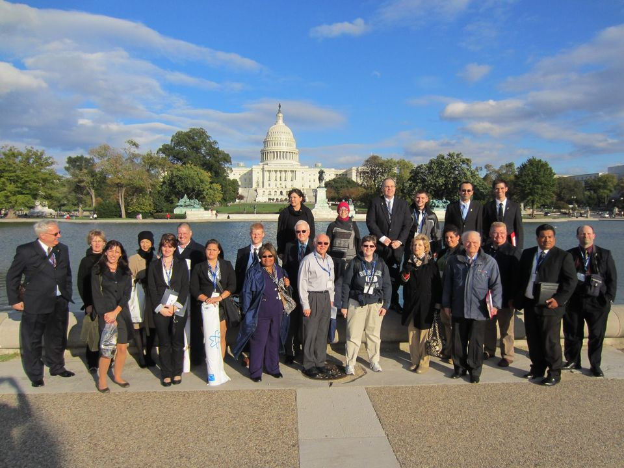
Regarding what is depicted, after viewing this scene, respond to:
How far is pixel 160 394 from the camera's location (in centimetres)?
480

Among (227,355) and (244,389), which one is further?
(227,355)

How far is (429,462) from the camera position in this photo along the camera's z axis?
352cm

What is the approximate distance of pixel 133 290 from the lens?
5.33m

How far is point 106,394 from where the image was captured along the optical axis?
15.7ft

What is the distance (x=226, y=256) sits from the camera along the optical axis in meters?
20.6

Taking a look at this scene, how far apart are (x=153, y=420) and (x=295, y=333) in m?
2.18

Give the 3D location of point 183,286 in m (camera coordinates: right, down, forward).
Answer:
(-1.51, 0.62, 5.14)

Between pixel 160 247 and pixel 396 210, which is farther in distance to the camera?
pixel 396 210

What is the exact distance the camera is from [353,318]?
5.34m

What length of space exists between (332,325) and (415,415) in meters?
1.72

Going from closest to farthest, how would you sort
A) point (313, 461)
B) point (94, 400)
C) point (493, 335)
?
point (313, 461), point (94, 400), point (493, 335)

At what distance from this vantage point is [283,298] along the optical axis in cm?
533

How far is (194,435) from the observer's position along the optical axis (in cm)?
392

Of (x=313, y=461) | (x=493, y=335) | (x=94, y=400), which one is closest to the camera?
(x=313, y=461)

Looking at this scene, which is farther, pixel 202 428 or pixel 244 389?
pixel 244 389

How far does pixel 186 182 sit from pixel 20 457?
186 ft

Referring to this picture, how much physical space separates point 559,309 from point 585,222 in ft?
208

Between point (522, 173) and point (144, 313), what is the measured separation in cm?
6891

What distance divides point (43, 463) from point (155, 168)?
207 ft

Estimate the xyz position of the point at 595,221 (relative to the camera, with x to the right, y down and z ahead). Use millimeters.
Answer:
(38113, -1619, 58750)

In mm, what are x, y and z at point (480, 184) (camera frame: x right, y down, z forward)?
(21179, -6268, 55000)

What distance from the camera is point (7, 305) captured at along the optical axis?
11.6 m
